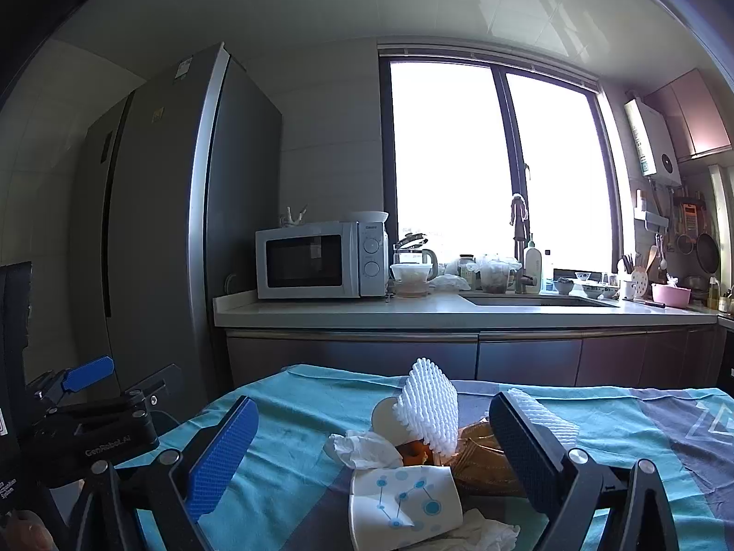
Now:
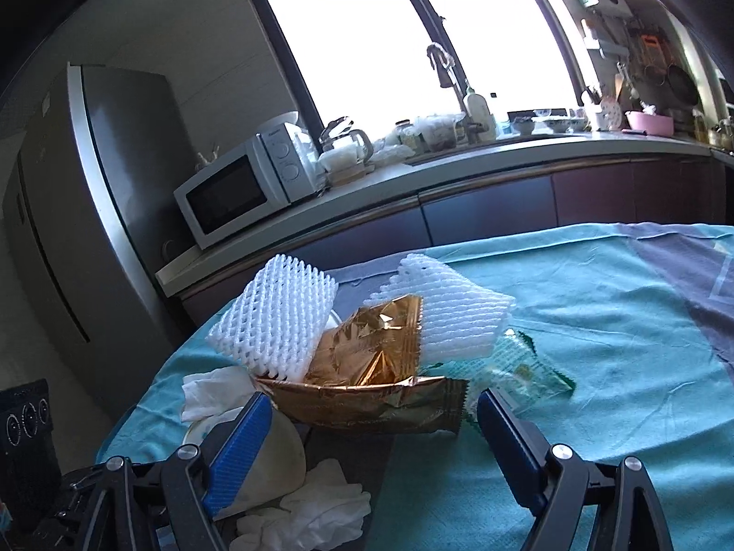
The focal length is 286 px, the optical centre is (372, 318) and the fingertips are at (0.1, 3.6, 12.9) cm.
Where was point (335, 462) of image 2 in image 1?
[478, 511]
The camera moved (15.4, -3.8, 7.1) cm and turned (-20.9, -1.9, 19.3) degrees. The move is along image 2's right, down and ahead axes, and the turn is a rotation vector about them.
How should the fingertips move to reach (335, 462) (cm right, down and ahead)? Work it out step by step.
Match in image 1: (478, 511)
Lens distortion: too large to triangulate
Depth ≈ 15.2 cm
Right of the camera ≈ -2.2 cm
Down from the camera ≈ 8.5 cm
From the fingertips = (right, down, depth) − fingertips = (-2.2, 8.5, 15.2) − (0.1, 3.6, 12.9) = (-2.3, 4.9, 2.3) cm
Between the fingers? no
